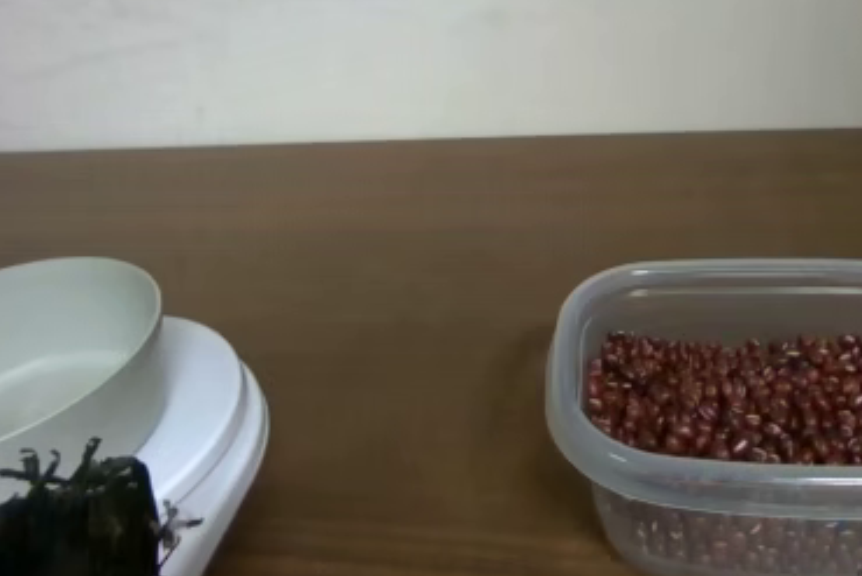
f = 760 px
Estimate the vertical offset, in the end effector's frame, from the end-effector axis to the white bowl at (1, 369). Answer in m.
0.118 m down.

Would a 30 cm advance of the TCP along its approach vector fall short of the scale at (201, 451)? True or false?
False.

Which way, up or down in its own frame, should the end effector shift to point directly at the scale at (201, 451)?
Down.

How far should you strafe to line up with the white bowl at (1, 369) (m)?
0.229 m left.

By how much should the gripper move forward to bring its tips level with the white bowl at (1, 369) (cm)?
19.5 cm.

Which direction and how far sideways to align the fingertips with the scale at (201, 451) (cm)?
12.8 cm left.

